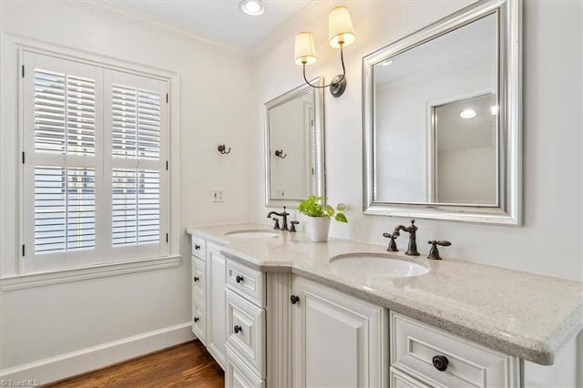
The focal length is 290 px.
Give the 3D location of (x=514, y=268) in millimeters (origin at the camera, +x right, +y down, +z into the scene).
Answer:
(800, 267, 1032)

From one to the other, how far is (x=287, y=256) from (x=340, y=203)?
0.59m

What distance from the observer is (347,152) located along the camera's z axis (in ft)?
5.52

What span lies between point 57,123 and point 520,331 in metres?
2.40

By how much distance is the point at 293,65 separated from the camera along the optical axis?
213 cm

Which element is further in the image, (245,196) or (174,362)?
(245,196)

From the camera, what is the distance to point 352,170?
1656 millimetres

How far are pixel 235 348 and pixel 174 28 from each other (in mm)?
2262

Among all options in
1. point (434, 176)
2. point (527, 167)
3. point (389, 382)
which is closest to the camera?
point (389, 382)

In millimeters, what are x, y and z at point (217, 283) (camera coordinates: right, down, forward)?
(-464, 561, 1797)

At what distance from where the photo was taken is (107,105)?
1971 mm

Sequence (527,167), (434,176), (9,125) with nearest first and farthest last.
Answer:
(527,167)
(434,176)
(9,125)

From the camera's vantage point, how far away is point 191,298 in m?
2.29

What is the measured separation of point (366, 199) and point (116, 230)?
1700 millimetres

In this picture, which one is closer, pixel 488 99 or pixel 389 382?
pixel 389 382

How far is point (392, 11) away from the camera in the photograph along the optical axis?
1.44 m

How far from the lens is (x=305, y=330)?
1140 millimetres

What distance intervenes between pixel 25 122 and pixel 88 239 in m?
0.79

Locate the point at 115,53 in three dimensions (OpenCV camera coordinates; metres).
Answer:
(-1.23, -0.98, 2.01)

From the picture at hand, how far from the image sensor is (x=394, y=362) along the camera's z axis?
32.3 inches

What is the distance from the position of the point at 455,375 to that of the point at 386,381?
0.22 metres

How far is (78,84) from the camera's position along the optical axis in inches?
73.9

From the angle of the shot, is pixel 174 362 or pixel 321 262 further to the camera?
pixel 174 362
